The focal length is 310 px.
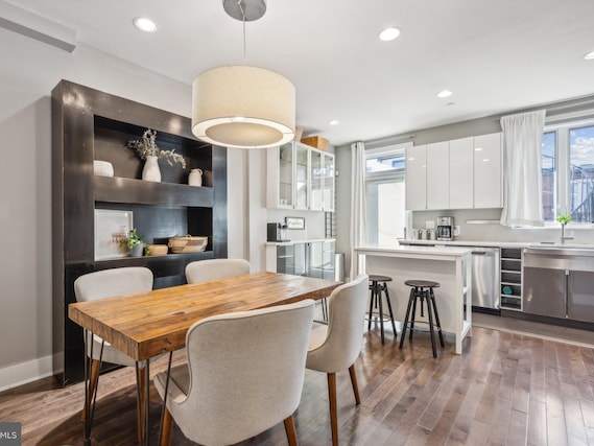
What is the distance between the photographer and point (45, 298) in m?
2.30

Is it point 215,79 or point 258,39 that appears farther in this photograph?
point 258,39

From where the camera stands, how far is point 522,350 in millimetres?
2959

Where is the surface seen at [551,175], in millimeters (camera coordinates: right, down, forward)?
(3234, -598, 4110)

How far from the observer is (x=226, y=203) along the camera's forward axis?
11.1ft

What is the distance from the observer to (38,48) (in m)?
2.26

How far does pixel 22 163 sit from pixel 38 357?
1.46 metres

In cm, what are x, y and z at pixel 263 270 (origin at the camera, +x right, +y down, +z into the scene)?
(-45, 62, 405)

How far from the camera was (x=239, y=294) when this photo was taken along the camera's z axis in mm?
1837

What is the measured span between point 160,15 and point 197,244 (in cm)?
195

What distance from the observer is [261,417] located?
1101mm

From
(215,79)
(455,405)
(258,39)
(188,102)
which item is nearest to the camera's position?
(215,79)

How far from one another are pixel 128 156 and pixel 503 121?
457cm

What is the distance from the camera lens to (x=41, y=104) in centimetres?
228

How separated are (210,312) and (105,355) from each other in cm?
77

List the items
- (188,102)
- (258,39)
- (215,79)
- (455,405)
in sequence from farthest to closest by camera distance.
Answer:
(188,102) > (258,39) > (455,405) > (215,79)

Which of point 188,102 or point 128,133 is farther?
point 188,102

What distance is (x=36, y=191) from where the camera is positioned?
7.40ft

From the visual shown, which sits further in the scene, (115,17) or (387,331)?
(387,331)

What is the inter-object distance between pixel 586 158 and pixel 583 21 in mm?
2197

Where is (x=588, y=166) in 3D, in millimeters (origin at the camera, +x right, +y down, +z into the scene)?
(3507, -680, 3918)

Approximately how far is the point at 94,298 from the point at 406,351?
2.53 meters

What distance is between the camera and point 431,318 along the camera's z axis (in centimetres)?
295
